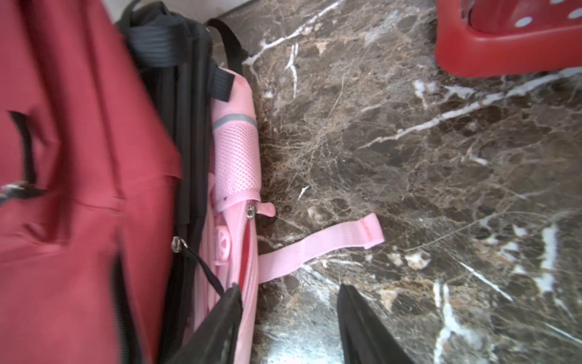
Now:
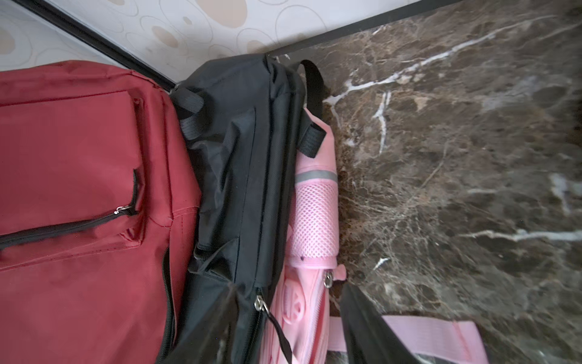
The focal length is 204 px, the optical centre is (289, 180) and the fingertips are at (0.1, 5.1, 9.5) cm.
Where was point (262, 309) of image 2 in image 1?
[181, 249]
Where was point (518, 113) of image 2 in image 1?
[389, 40]
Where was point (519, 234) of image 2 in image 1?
[398, 133]
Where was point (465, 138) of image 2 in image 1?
[356, 68]
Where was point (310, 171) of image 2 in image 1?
[225, 116]
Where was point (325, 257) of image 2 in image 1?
[245, 189]
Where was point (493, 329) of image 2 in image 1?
[389, 214]
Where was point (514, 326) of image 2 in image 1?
[402, 206]
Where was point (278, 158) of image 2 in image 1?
[186, 101]
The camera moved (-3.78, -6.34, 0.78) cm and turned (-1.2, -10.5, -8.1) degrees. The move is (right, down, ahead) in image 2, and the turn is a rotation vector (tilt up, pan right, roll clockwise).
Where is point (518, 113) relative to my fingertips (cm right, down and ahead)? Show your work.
Match in image 1: (389, 40)
Lens distortion: small, but non-square pixels can throw off triangulation
Depth ≈ 16.7 cm
Right of the camera ≈ 18.8 cm
Down from the camera ≈ -5.2 cm
Offset = (right, down, depth) − fingertips = (18.8, -5.2, 16.7) − (0.1, 5.1, 9.5) = (18.7, -10.3, 7.2) cm
Between the fingers? no
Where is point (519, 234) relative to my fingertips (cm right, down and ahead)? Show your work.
Match in image 1: (398, 133)
Lens distortion: small, but non-square pixels can throw off triangulation
Depth ≈ 15.1 cm
Right of the camera ≈ 17.1 cm
Down from the camera ≈ 3.7 cm
Offset = (right, down, depth) − fingertips = (17.1, 3.7, 15.1) − (0.1, 5.1, 9.5) = (17.0, -1.4, 5.6) cm
Between the fingers? no
